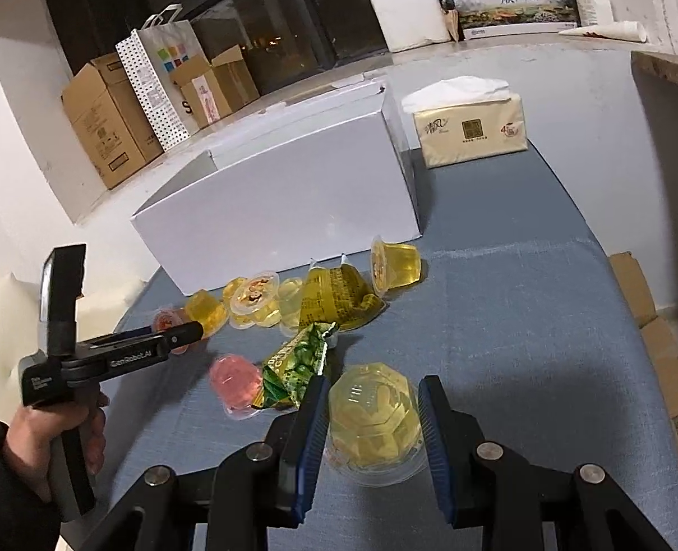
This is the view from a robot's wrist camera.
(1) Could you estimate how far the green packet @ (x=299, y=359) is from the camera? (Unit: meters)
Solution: 0.200 m
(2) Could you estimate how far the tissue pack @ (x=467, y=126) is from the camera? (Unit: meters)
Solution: 0.361 m
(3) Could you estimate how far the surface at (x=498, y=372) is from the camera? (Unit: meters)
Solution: 0.175 m
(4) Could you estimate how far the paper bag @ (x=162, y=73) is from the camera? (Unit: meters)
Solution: 0.770 m
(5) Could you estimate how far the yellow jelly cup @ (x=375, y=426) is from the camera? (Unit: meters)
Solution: 0.118 m
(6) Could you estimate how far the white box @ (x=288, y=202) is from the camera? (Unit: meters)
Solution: 0.291 m
